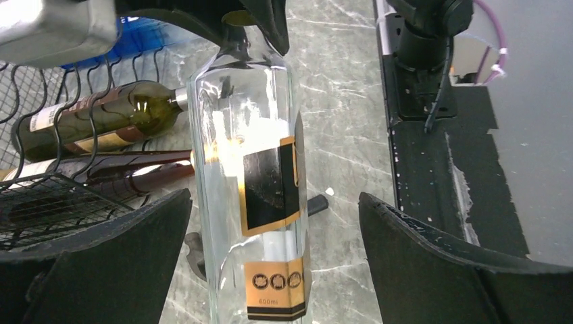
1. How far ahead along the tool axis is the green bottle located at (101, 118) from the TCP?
0.183 m
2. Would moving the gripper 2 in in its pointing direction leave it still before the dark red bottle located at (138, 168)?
yes
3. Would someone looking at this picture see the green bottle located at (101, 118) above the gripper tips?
yes
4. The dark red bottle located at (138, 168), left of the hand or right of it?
left
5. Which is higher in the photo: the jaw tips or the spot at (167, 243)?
the jaw tips
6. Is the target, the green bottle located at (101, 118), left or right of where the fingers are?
left
